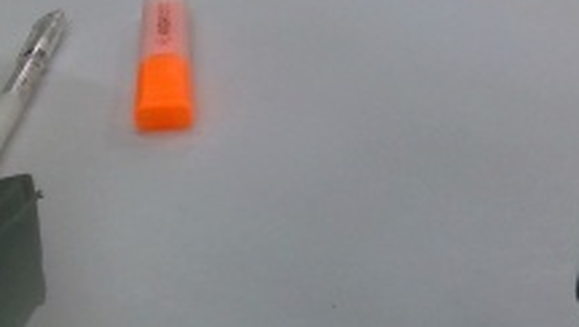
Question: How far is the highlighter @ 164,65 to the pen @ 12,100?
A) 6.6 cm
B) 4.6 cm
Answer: A

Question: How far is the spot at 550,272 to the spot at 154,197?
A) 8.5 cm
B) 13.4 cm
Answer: B

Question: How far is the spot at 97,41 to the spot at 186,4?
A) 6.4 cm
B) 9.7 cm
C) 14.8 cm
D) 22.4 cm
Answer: A

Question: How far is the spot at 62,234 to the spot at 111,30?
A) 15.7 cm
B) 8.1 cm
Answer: A

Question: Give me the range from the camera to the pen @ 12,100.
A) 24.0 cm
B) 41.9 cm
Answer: A

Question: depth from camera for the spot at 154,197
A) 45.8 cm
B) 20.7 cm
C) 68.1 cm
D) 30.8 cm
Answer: B

